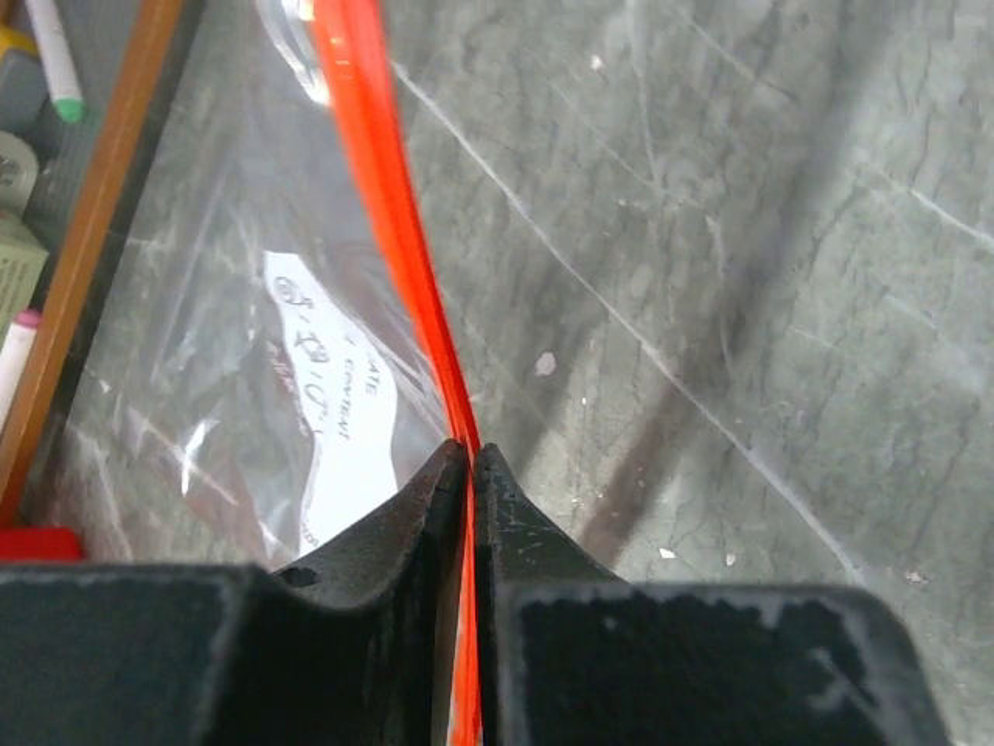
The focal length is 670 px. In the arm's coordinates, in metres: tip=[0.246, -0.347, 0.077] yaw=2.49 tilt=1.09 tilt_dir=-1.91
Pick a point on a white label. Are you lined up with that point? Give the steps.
White label: pixel (344, 404)
Where the gripper would land if lowered vertically: (590, 456)
Error right in the picture ≈ -0.103 m
Error up in the picture ≈ 0.020 m
Picture right, in the arm's axes = (cos(yaw), sin(yaw)) = (cos(2.49), sin(2.49)) = (-0.795, 0.606)
Picture up, in the arm's axes = (-sin(yaw), cos(yaw)) = (-0.606, -0.795)
Move = error right × picture right + error up × picture up = -0.103 × (-0.795, 0.606) + 0.020 × (-0.606, -0.795) = (0.070, -0.078) m
Goal = tip + move = (0.246, -0.347) + (0.070, -0.078) = (0.316, -0.425) m
Length of the move = √(0.070² + (-0.078)²) = 0.105 m
Lined up (within 0.02 m)? 0.105 ≥ 0.02, so no
